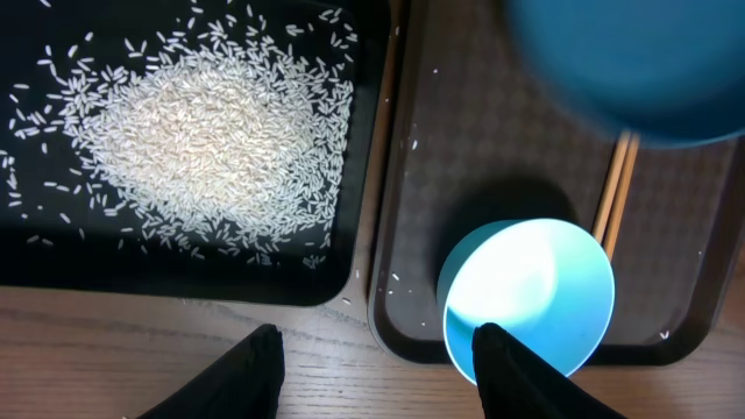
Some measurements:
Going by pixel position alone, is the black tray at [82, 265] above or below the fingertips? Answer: above
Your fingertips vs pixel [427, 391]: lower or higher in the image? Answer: higher
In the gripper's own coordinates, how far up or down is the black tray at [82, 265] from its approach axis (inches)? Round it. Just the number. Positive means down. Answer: 2
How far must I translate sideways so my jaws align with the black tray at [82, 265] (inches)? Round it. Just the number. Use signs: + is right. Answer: -7
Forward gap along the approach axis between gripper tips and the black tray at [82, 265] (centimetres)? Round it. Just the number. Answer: 11
